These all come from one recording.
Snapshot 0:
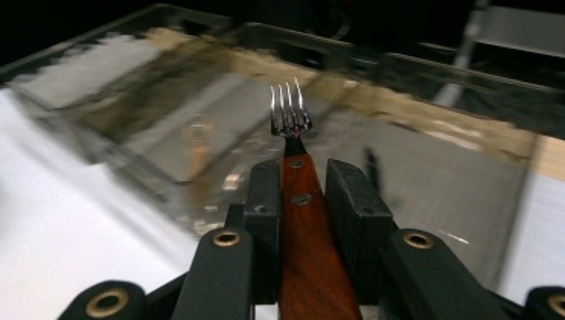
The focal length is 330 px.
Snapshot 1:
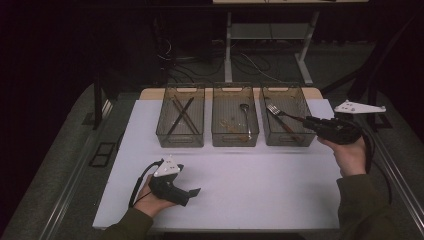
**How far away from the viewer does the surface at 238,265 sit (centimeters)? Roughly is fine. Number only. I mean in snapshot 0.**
6

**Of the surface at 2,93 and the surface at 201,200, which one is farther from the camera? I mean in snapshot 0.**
surface at 2,93

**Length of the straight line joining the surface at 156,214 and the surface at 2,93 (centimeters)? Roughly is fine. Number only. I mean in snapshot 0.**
40

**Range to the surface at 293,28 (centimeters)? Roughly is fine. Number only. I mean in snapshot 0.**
146

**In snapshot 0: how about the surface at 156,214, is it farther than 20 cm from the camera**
Yes

